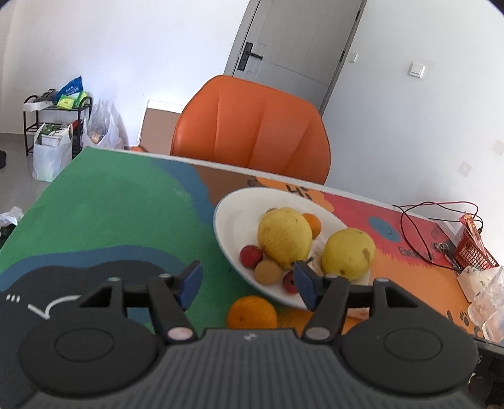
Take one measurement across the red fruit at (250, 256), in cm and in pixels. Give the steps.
True span ≈ 2.2 cm
Edge pixels: (242, 249), (258, 263)
Apparent span = sqrt((258 - 242)^2 + (263 - 249)^2) = 21 px
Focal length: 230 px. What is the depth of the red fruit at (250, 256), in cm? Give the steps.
Depth = focal length * true span / apparent span = 230 * 2.2 / 21 = 24.1 cm
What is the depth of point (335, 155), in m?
1.57
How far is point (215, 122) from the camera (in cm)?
62.6
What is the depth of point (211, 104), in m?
0.60
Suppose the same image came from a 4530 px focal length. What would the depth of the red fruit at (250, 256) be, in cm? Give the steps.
Depth = focal length * true span / apparent span = 4530 * 2.2 / 21 = 474.6 cm
